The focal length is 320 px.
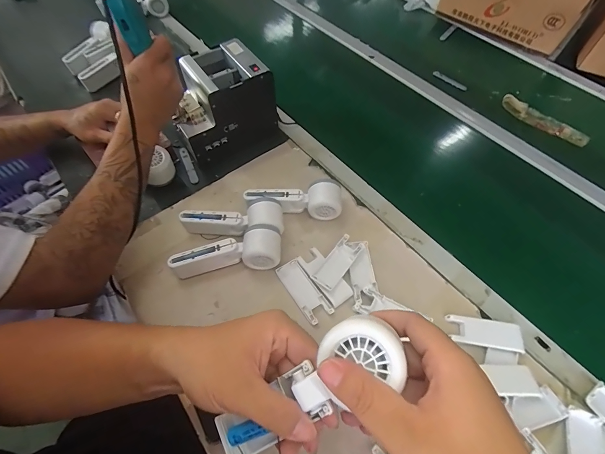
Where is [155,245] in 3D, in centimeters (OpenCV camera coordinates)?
(-24.4, 3.0, 54.4)

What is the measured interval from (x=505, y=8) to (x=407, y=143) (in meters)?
0.860

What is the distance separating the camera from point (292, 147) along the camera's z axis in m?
0.670

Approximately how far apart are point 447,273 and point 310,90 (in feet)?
4.172

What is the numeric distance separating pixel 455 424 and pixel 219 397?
15.4cm

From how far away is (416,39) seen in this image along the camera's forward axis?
104.0 cm

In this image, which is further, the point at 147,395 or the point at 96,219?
the point at 96,219

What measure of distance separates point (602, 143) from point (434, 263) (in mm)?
676

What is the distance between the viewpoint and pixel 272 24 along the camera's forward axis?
137.4 cm

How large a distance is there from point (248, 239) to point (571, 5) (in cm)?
94.0

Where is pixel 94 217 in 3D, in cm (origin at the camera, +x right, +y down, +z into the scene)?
(-27.1, -1.3, 42.9)

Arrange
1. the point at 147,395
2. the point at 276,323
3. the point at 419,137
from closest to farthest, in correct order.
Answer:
the point at 276,323 → the point at 147,395 → the point at 419,137

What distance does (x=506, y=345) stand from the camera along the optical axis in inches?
17.31

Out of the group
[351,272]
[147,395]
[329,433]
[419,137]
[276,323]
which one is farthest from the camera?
[419,137]

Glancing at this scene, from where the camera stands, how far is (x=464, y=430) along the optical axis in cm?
17.0

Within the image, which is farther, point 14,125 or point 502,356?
point 14,125

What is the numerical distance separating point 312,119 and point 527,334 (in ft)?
4.433

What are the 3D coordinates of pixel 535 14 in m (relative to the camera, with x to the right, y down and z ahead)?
(0.594, -0.541, 0.790)

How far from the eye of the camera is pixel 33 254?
0.391m

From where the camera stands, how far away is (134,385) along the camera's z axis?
277 millimetres

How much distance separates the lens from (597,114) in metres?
0.760

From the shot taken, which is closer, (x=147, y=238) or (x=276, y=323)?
(x=276, y=323)

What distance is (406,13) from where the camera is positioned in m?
1.008
